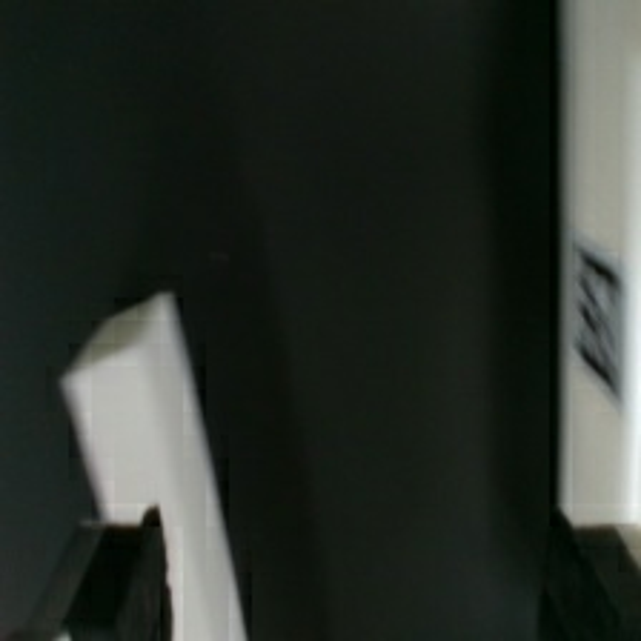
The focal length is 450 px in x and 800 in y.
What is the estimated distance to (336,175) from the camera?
5.82 inches

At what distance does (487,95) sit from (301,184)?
62 mm

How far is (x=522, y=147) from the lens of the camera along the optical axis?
150mm

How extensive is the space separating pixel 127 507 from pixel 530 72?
146 mm

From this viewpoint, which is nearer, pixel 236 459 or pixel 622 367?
pixel 622 367

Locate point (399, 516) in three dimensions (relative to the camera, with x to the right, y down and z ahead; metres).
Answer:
(0.028, 0.042, 0.169)

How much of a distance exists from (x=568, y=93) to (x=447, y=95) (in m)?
0.039

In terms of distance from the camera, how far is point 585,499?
0.159 meters

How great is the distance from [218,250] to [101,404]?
4.4cm

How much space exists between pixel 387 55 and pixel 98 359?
0.327 feet

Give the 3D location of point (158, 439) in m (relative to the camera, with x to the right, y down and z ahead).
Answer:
(-0.048, 0.020, 0.132)

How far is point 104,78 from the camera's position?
0.139m

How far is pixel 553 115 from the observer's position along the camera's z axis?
5.85 inches

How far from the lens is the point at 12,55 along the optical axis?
136 mm

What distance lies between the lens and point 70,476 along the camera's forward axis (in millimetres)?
158

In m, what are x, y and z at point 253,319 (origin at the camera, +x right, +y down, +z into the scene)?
(-0.024, 0.001, 0.154)

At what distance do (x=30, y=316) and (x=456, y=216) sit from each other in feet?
0.466

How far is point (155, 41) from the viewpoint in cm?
13.8

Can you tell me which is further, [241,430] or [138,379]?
[241,430]

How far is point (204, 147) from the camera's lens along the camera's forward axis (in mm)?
144

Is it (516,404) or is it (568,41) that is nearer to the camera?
(568,41)
